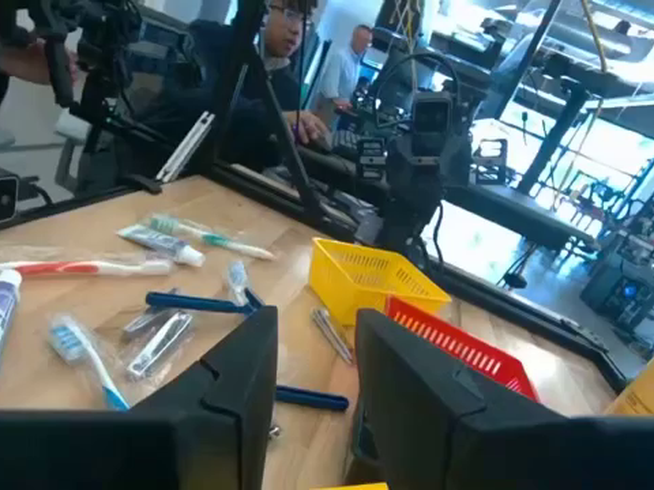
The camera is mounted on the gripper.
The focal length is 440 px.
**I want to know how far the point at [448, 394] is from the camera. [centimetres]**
6.5 cm

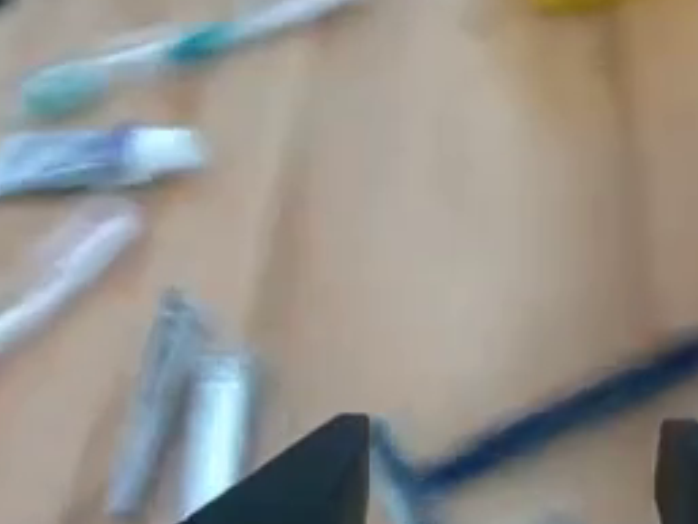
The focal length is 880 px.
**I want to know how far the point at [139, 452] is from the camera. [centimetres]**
27.5 cm

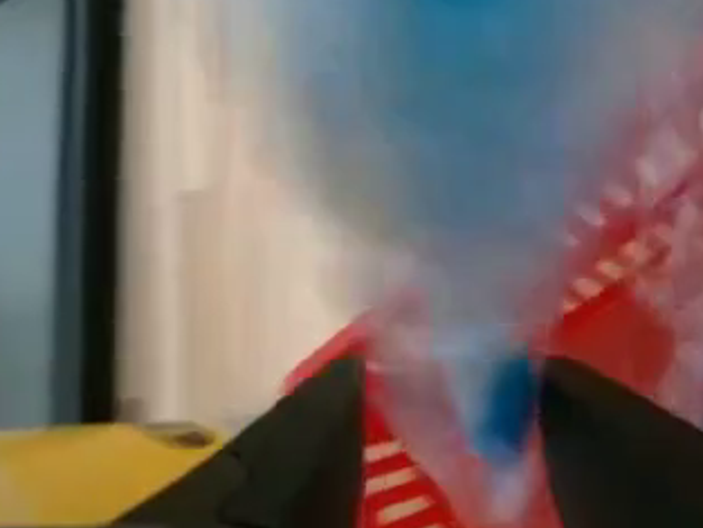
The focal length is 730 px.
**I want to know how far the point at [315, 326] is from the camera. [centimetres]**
22.9 cm

